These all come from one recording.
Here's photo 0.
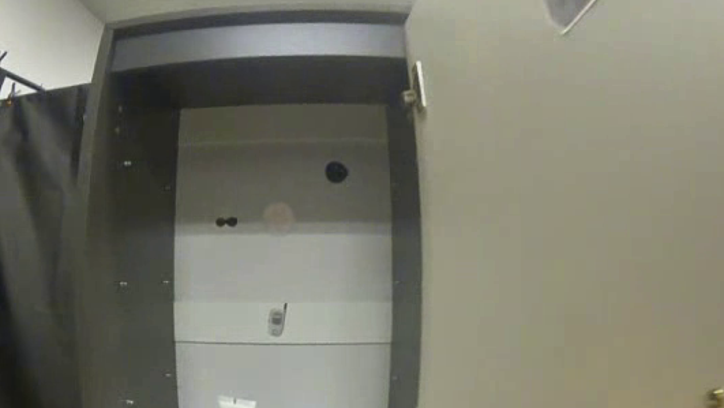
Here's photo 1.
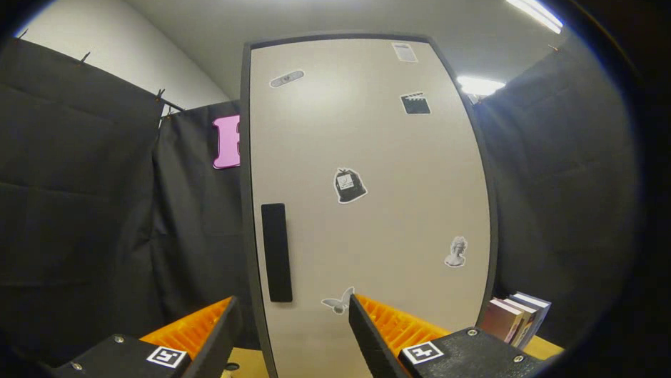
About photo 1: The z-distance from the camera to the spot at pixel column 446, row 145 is 30.2 cm.
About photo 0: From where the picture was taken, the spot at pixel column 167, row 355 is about 59.1 cm away.
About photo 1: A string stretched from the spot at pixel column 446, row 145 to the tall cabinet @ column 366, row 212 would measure 16.0 cm.
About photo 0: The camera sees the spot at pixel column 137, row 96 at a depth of 53.3 cm.
